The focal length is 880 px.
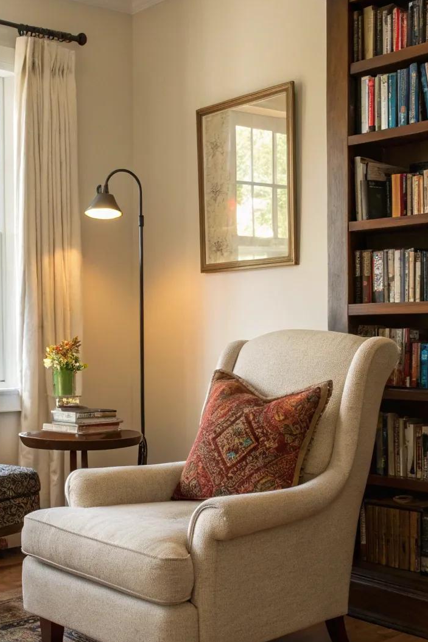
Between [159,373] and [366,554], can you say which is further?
[159,373]

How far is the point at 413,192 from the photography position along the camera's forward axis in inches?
125

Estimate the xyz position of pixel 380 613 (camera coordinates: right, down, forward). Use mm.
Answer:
(593, 1042, 3115)

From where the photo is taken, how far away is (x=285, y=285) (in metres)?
3.85

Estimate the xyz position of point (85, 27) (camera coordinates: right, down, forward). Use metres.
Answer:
(-0.65, -1.49, 4.52)

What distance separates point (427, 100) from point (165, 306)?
1.83 metres

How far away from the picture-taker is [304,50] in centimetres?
378

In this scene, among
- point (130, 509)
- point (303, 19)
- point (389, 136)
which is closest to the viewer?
point (130, 509)

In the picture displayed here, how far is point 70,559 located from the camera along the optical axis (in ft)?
8.24

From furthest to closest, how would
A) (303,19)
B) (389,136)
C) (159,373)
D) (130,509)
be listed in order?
(159,373) > (303,19) > (389,136) > (130,509)

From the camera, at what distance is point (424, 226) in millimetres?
3194

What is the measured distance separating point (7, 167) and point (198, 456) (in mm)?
2128

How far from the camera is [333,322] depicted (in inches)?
133

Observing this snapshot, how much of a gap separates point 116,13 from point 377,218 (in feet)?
6.97

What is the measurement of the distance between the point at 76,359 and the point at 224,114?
1.34m

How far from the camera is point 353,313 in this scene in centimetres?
330

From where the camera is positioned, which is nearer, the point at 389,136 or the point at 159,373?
the point at 389,136

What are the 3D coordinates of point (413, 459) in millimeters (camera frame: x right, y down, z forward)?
(709, 494, 3142)

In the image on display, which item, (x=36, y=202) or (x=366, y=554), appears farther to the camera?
(x=36, y=202)

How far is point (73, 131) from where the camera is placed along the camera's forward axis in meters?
4.37

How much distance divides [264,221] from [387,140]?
792 mm

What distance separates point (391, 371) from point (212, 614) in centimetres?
100

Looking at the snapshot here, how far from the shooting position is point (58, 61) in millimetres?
4315
